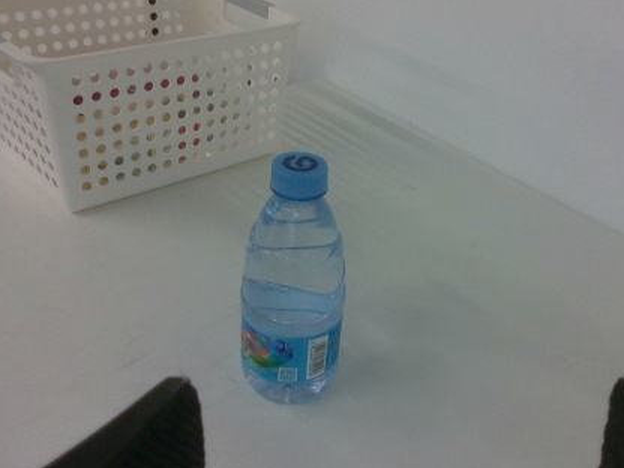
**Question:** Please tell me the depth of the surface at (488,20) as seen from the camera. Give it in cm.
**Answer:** 71.6cm

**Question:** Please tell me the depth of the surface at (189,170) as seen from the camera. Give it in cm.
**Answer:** 67.9cm

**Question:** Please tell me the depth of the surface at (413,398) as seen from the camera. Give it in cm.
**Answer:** 45.8cm

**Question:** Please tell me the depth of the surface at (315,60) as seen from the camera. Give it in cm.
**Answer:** 96.7cm

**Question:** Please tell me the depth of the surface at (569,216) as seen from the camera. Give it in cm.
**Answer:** 68.3cm

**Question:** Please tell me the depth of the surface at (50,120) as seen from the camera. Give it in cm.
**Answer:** 55.6cm

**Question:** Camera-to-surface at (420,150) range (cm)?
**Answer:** 78.1cm

